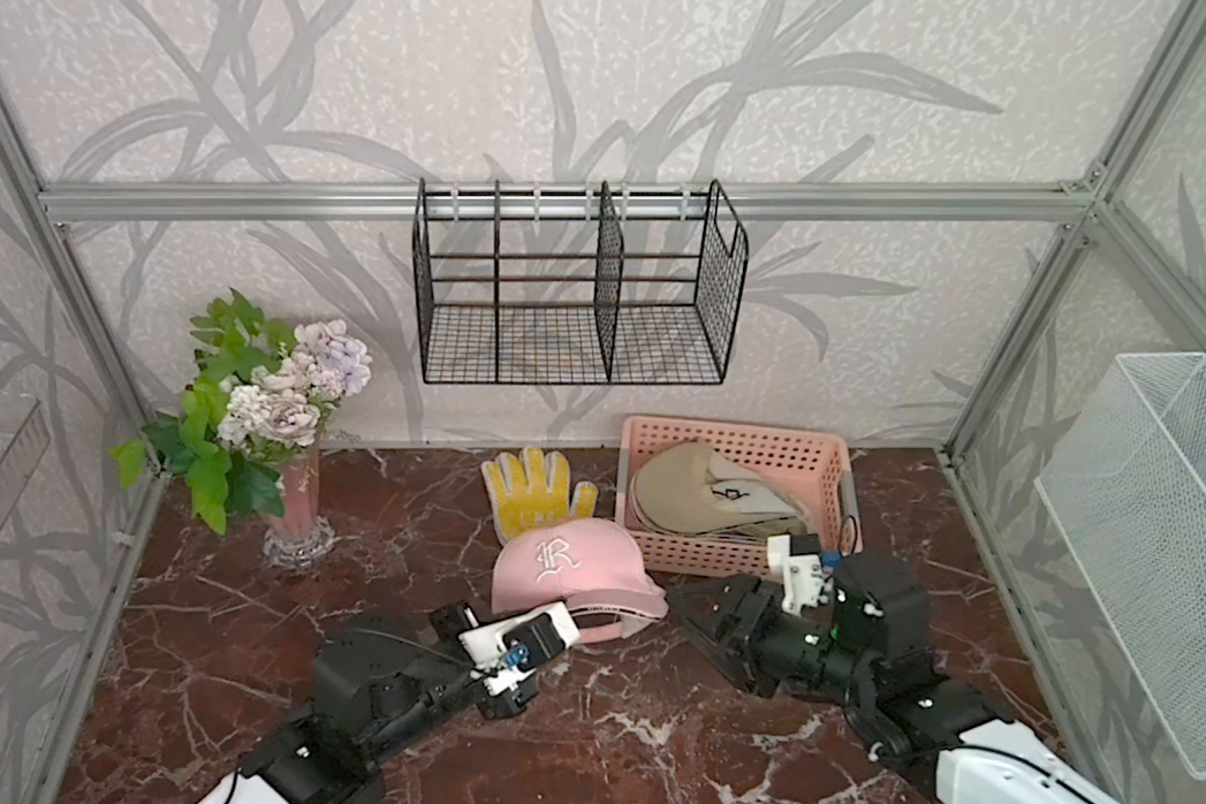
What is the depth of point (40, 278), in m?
1.001
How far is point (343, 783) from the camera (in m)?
0.576
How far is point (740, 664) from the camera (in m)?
0.731
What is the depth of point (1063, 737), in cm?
96.1
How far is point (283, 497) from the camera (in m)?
0.877
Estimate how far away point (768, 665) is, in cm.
71.3
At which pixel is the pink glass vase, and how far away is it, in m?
(300, 539), 1.086 m
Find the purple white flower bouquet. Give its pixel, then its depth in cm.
(263, 392), 85.2 cm
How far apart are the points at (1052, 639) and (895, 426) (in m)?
0.364
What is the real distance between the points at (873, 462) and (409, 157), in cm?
76.6
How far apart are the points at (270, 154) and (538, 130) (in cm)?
29.8
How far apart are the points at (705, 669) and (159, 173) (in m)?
0.844
